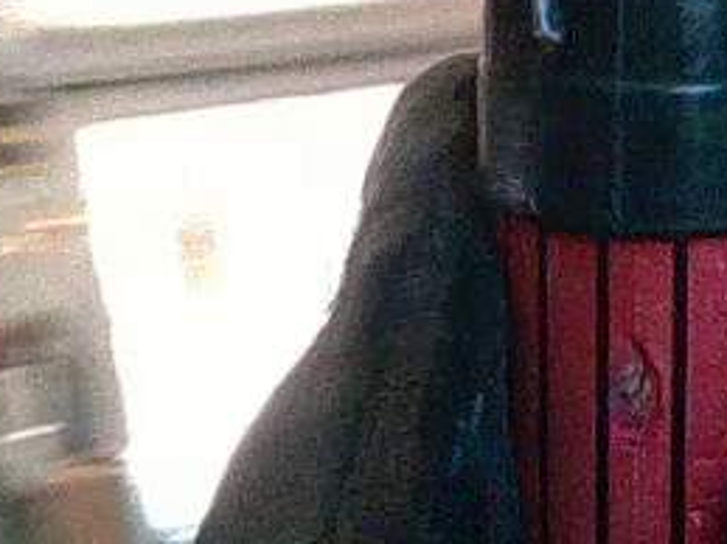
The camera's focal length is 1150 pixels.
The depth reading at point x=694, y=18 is 6.3cm.
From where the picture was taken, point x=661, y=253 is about 6.7cm away.
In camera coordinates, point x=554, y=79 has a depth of 6.7cm.
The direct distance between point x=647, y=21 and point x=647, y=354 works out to 2.0cm.
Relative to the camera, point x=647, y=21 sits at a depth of 6.3cm.
